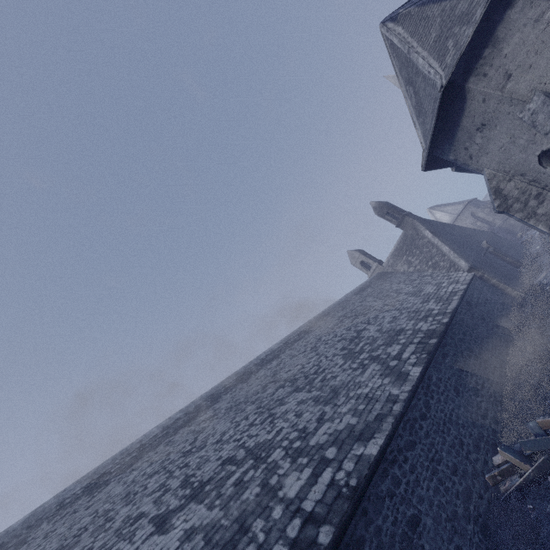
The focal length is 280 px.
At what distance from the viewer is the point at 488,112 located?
8.61 m

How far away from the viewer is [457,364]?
32.8ft

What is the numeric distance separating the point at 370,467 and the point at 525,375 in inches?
264

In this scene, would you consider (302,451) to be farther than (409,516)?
Yes

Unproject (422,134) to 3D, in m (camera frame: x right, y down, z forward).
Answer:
(6.07, -5.79, 11.33)

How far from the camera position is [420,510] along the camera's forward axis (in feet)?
19.1

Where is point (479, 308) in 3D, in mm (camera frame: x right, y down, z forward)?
(10396, 1729, 14008)

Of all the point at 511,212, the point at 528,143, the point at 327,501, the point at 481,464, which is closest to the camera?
the point at 327,501

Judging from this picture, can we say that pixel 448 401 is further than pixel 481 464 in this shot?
Yes

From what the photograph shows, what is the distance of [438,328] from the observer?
11422 millimetres

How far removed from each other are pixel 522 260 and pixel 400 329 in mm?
16345

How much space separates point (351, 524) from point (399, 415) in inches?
115

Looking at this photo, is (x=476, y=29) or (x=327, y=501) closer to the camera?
(x=327, y=501)

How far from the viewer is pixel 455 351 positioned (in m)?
10.6

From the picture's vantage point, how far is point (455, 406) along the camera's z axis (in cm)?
841

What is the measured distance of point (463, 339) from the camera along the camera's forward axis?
37.5 ft

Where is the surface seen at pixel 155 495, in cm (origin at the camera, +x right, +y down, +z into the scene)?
(-333, 612, 764)

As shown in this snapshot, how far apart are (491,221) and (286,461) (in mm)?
46649

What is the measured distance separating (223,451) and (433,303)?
1222 centimetres

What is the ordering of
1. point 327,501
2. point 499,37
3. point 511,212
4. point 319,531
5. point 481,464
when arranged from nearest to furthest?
point 319,531 → point 327,501 → point 481,464 → point 499,37 → point 511,212

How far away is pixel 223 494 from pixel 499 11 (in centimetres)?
1467

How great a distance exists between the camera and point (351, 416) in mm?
7938

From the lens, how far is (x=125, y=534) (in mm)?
6633
